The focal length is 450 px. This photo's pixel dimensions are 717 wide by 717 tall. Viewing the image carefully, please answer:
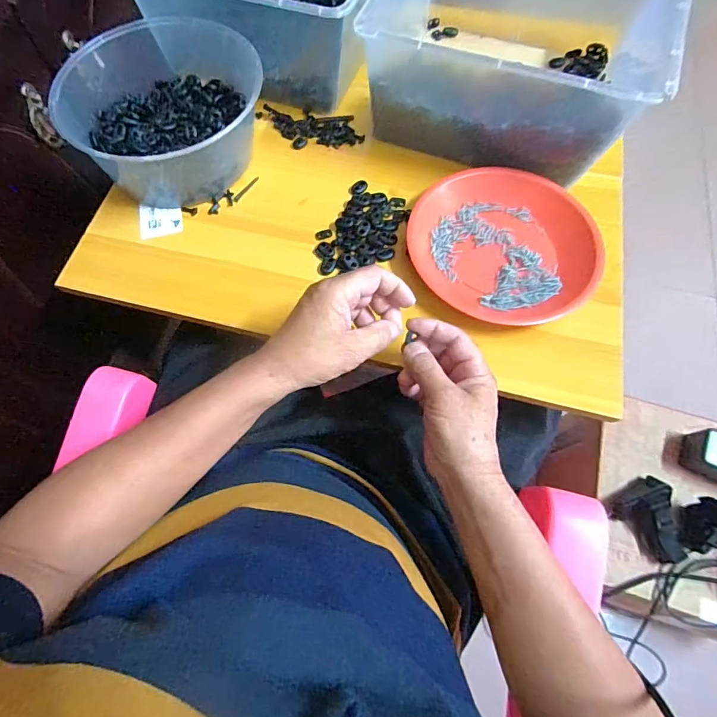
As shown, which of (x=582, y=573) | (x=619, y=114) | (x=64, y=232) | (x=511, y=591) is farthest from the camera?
(x=64, y=232)

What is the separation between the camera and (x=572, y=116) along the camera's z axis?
465 millimetres

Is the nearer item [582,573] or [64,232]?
[582,573]

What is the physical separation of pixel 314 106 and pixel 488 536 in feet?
1.766

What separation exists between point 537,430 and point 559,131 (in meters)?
0.312

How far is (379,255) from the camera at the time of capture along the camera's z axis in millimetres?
493

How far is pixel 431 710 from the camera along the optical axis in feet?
0.838

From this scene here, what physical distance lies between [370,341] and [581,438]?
55.3cm

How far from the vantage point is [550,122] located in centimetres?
47.4

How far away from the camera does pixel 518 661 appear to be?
0.347 meters

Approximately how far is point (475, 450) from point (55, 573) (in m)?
0.308

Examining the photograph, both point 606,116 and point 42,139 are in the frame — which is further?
point 42,139

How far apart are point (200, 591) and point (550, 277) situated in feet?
1.412

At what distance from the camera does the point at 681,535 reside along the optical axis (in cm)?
66.5

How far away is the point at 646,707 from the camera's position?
321mm

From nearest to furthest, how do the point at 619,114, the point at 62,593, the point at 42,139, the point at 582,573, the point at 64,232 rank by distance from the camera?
1. the point at 62,593
2. the point at 582,573
3. the point at 619,114
4. the point at 42,139
5. the point at 64,232

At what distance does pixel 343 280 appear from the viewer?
0.352 meters

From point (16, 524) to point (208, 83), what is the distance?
21.03 inches

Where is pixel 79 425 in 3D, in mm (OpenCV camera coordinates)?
(-273, 64, 412)

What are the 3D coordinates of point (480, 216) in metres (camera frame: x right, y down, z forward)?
(0.134, -0.165, 0.520)

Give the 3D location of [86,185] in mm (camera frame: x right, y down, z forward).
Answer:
(-399, -255, 601)

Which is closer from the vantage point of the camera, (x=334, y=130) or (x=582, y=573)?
(x=582, y=573)

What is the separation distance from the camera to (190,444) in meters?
0.326
